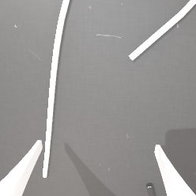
> Depth of the spot at pixel column 178, row 9 from the viewer? Use a full sentence.
The spot at pixel column 178, row 9 lies at roughly 15.1 cm from the camera.
> is the spot at pixel column 126, row 144 closer than 10 cm to the camera
Write 1 for yes and 0 for no.
0
> Compute the norm of the vector from the spot at pixel column 178, row 9 to the spot at pixel column 104, row 166. Use a full sentence.
The segment joining the spot at pixel column 178, row 9 and the spot at pixel column 104, row 166 has a length of 17.7 cm.
